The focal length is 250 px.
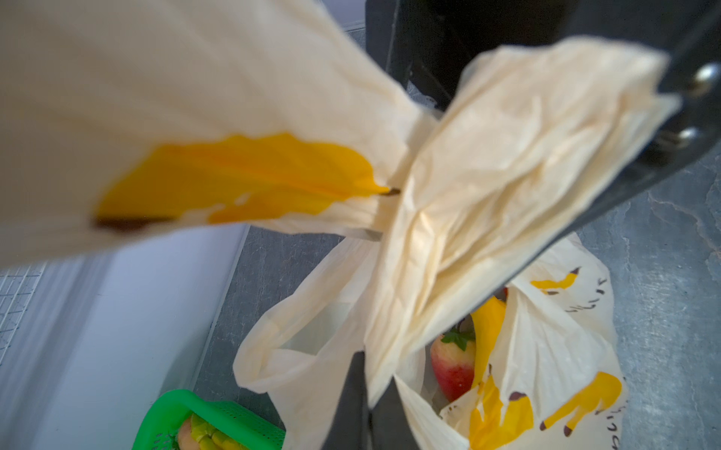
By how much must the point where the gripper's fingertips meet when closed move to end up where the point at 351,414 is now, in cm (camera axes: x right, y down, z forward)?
(-0.3, -0.5, -3.0)

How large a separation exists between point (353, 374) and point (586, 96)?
0.278 feet

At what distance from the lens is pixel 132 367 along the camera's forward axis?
383 millimetres

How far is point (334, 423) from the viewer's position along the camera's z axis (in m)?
0.062

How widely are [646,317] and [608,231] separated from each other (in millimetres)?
86

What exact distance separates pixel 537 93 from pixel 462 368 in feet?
0.913

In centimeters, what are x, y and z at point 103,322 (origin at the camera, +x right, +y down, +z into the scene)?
(-36.1, 13.1, 34.9)

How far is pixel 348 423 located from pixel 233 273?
1.593 feet

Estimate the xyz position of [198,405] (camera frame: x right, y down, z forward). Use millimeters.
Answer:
(-204, 211, 309)

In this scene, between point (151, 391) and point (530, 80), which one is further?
point (151, 391)

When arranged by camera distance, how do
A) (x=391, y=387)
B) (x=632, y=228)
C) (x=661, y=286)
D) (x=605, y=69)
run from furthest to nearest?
(x=632, y=228) > (x=661, y=286) > (x=391, y=387) > (x=605, y=69)

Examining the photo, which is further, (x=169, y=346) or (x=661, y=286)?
(x=169, y=346)

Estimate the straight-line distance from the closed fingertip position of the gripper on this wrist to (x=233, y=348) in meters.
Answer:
0.433

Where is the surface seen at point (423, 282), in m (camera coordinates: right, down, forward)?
(0.017, 0.016, 0.072)

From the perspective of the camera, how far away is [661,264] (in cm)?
26.0

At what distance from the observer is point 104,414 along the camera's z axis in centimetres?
36.1

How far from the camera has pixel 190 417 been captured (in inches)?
13.68

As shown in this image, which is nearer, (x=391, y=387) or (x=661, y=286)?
(x=391, y=387)

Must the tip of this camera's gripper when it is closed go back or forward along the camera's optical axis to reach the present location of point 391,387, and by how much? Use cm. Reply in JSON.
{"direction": "back", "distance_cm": 2.2}

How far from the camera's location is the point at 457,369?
264 mm

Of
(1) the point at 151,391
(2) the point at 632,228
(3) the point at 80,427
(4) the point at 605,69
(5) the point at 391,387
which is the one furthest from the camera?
(1) the point at 151,391

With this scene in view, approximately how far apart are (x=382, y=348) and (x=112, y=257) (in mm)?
447

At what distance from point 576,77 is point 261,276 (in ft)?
1.566

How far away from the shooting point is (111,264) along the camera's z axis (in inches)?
13.74

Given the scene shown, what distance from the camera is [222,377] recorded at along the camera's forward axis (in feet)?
1.389

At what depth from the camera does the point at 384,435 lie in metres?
0.059

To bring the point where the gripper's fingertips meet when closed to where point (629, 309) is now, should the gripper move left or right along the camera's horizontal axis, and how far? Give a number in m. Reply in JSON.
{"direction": "right", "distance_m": 0.273}
